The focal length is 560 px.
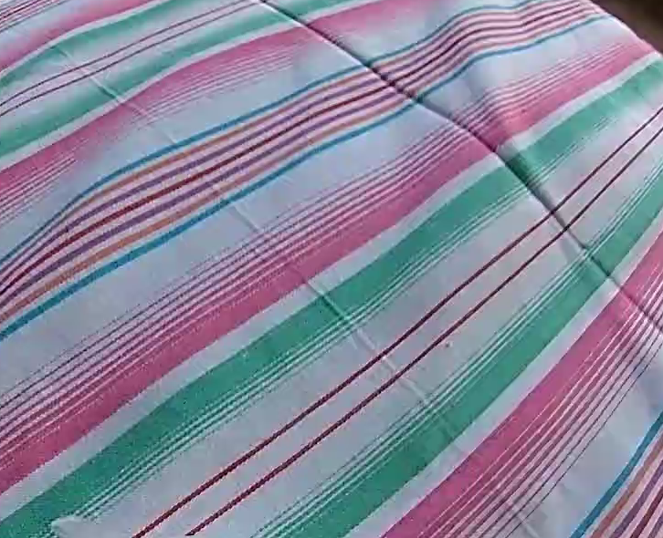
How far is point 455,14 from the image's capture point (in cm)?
28.5

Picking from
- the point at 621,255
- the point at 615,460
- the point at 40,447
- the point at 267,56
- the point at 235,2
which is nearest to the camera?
the point at 40,447

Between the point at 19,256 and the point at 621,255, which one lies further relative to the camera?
the point at 621,255

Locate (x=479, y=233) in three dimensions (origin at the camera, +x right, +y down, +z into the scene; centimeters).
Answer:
(5.2, -1.4, 19.3)

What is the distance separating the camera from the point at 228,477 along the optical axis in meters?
0.134

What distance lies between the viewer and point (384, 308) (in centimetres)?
17.0

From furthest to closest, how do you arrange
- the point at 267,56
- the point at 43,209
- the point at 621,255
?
the point at 267,56, the point at 621,255, the point at 43,209

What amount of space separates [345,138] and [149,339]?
10.9 centimetres

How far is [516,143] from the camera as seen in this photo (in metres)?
0.225

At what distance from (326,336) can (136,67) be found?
152 mm

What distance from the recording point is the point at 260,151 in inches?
7.96

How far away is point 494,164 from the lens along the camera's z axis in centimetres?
21.5

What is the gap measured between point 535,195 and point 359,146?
7.0 cm

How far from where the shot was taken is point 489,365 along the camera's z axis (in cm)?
16.4

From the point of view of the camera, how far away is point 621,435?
0.158m

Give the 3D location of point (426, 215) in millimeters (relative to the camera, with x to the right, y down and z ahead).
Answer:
(33, -19, 194)

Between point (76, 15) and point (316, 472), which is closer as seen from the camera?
point (316, 472)

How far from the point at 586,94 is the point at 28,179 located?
10.36 inches

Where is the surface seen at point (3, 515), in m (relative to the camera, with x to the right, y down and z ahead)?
(-0.085, 0.062, 0.117)

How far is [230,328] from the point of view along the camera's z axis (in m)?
0.158

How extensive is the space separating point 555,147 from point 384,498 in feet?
0.558

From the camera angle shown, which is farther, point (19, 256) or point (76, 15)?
point (76, 15)

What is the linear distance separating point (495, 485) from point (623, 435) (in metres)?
0.052
